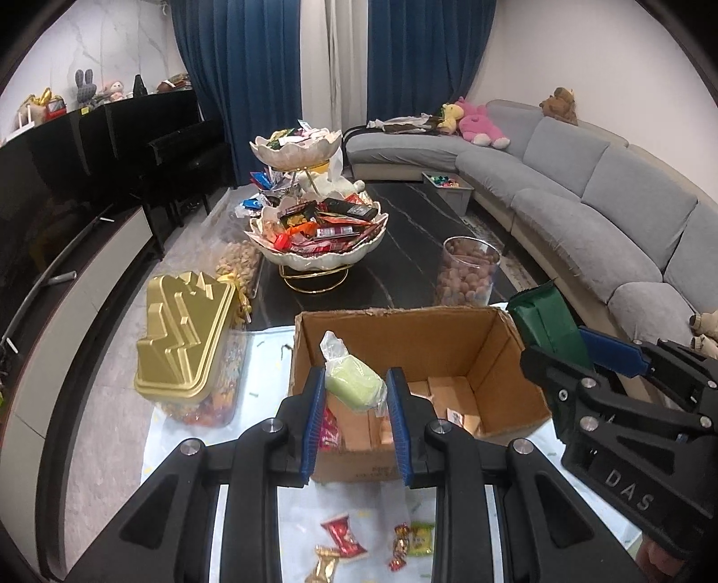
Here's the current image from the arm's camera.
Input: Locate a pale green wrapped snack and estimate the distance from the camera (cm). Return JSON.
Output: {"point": [354, 389], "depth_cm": 10.8}
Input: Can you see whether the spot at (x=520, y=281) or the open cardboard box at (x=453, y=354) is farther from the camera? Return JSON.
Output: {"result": "spot at (x=520, y=281)"}
